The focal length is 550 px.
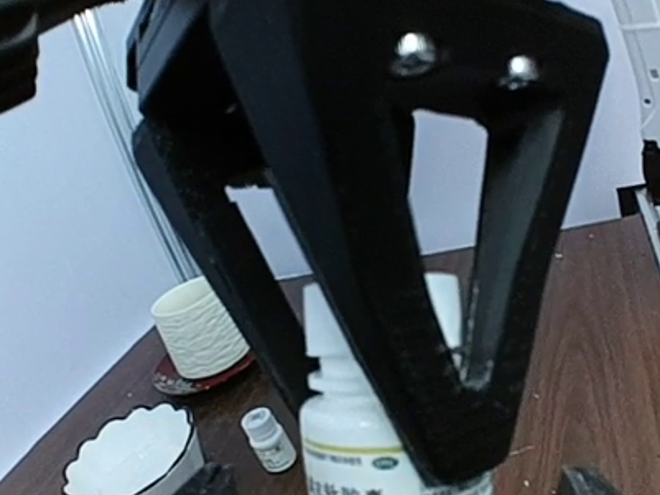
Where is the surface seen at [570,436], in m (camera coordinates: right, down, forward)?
(0.164, 0.135, 0.346)

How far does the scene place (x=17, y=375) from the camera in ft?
2.097

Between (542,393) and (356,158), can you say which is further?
(542,393)

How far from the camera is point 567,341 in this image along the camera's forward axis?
44.2 cm

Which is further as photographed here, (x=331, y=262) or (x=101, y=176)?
(x=101, y=176)

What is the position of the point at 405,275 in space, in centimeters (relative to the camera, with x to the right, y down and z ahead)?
(1.0, 0.4, 7.2)

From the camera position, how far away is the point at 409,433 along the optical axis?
76 millimetres

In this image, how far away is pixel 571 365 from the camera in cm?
41.1

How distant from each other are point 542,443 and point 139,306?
68.1cm

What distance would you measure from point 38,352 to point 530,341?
2.439ft

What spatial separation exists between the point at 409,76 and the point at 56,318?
768 millimetres

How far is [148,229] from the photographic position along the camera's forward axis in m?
0.912

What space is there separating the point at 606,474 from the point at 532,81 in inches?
12.44

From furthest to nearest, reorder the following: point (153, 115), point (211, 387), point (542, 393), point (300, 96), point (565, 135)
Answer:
point (211, 387), point (542, 393), point (153, 115), point (565, 135), point (300, 96)

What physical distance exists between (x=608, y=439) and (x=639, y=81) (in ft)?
0.862

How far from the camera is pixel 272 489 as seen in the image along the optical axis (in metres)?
0.414

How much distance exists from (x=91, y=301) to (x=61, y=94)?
323 millimetres

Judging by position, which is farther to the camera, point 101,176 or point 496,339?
point 101,176

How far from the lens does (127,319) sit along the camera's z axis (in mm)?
830

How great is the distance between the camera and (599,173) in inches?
25.40

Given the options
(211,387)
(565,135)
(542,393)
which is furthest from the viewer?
(211,387)

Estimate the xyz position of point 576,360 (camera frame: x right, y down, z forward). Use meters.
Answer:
(0.199, 0.096, 0.415)

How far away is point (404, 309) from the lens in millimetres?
72
